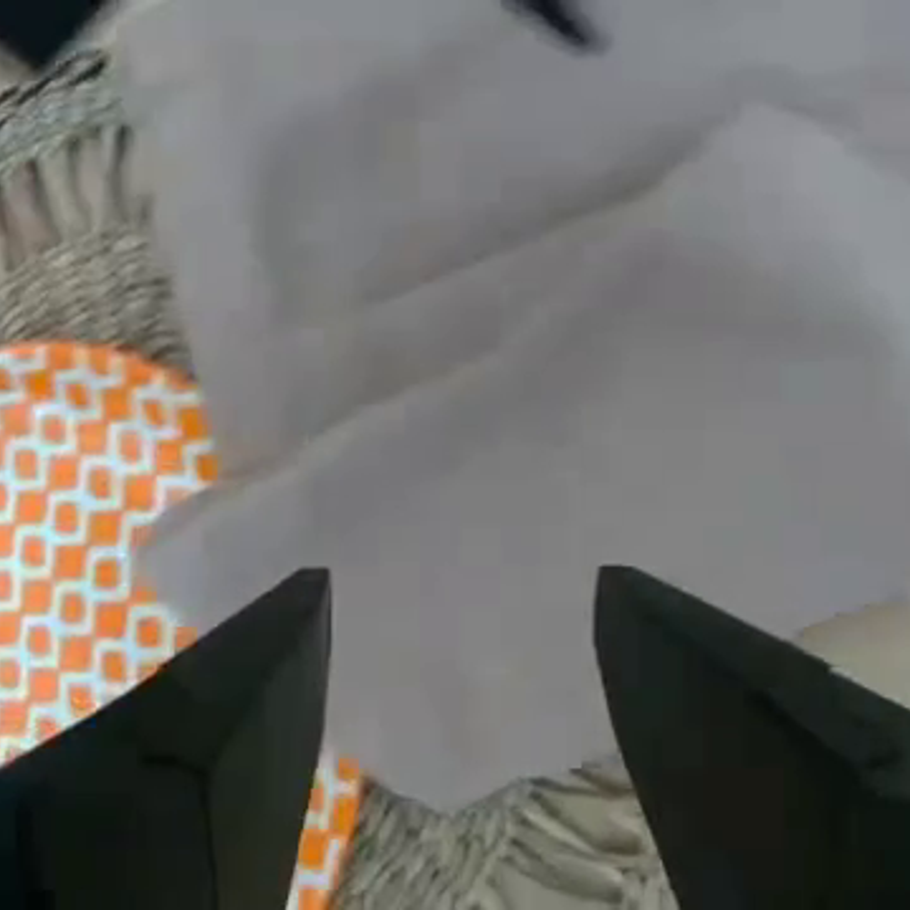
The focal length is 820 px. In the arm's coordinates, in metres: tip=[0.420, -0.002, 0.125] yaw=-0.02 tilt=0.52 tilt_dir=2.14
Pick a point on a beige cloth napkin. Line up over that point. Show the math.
Beige cloth napkin: pixel (802, 390)
Where the gripper would land: (558, 556)
Offset right in the image ≈ 0.063 m
Offset up in the image ≈ 0.044 m
Image right, in the arm's axes = (cos(yaw), sin(yaw)) = (cos(-0.02), sin(-0.02)) = (1.000, -0.020)
Image up, in the arm's axes = (-sin(yaw), cos(yaw)) = (0.020, 1.000)
Move = offset right · image right + offset up · image up = 0.063 · (1.000, -0.020) + 0.044 · (0.020, 1.000) = (0.064, 0.043) m
Goal = tip + move = (0.420, -0.002) + (0.064, 0.043) = (0.484, 0.041) m
Distance to move = √(0.064² + 0.043²) = 0.077 m
Already lined up (within 0.02 m)? 0.077 ≥ 0.02, so no
